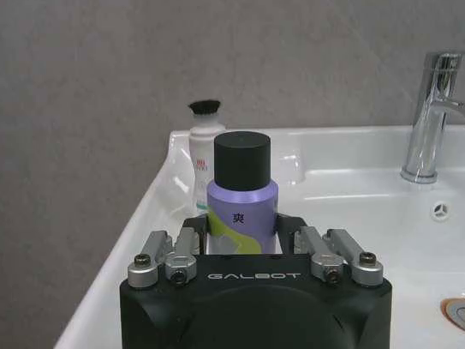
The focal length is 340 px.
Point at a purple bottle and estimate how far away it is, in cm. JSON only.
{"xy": [242, 194], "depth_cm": 18.9}
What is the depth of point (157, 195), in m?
0.386
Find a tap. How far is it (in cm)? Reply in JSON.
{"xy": [436, 102], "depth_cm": 46.1}
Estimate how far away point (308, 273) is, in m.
0.132
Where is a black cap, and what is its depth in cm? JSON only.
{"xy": [242, 152], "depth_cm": 18.5}
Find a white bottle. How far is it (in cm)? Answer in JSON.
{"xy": [205, 128], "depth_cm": 33.1}
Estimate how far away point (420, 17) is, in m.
0.521
